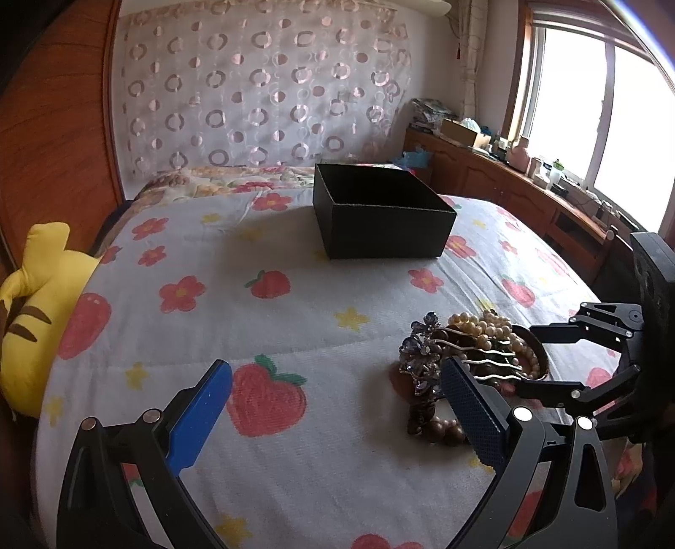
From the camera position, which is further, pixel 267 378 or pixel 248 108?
pixel 248 108

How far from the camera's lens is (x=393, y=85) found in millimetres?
1610

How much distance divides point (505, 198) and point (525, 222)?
19.4 cm

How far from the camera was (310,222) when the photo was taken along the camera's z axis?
11.54 inches

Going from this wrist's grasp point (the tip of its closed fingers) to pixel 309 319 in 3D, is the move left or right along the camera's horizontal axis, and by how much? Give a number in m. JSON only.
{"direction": "left", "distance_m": 0.020}

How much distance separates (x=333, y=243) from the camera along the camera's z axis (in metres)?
0.23

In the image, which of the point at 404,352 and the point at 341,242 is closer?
the point at 404,352

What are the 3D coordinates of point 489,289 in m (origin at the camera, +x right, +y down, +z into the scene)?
(0.158, 0.002, 0.238)

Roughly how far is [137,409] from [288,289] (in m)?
0.15

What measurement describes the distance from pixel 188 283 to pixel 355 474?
0.19 metres

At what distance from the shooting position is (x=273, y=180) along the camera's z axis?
3.659 ft

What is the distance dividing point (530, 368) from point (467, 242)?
0.621 feet

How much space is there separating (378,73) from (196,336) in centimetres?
222.7

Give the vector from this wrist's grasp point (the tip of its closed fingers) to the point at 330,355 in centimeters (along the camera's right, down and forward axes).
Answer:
(-0.4, 1.0, 3.6)

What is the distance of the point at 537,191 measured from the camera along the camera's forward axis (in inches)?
39.32

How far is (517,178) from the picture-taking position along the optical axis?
110.4 centimetres

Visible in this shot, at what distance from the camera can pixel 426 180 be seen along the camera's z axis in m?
1.79

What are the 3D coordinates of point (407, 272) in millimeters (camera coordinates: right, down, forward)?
(67, -14, 241)

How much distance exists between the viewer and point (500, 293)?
9.22 inches

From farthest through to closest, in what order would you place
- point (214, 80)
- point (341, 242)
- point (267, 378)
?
point (214, 80) → point (341, 242) → point (267, 378)

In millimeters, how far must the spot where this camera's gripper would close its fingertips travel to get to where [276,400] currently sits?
47

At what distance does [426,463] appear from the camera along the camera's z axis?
115 mm

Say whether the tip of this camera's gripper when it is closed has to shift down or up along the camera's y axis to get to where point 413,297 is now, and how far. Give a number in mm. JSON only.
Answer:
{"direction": "up", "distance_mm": 26}

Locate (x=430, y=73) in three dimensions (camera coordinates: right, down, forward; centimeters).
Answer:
(82.0, -186.8, 158.4)

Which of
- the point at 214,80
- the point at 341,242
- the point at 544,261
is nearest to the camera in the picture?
the point at 341,242

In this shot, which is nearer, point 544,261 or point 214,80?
point 544,261

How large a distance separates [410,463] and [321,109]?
6.981 feet
